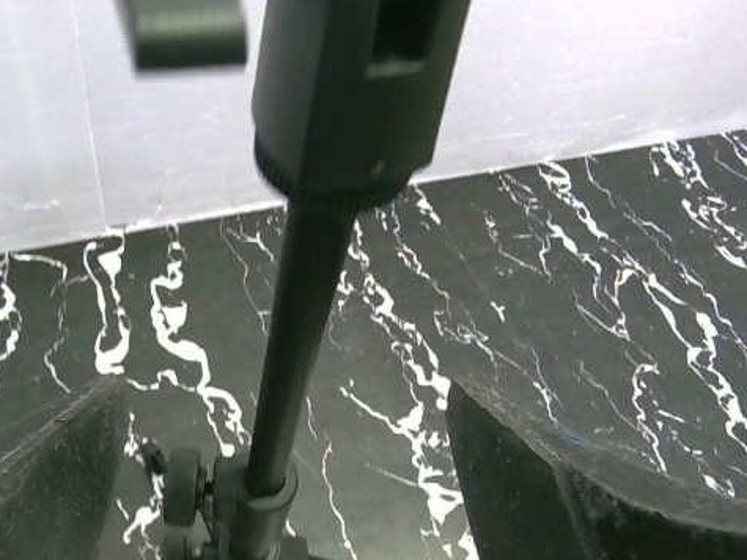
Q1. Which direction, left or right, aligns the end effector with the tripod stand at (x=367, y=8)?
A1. Right, judging by the image.

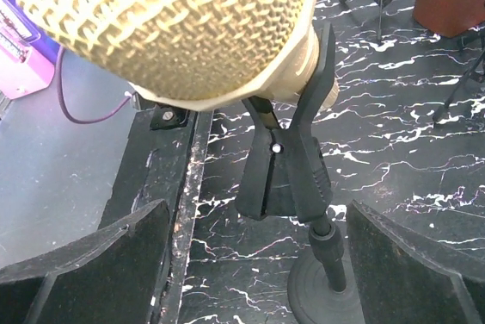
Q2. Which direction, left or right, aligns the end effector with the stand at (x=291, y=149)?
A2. Right, judging by the image.

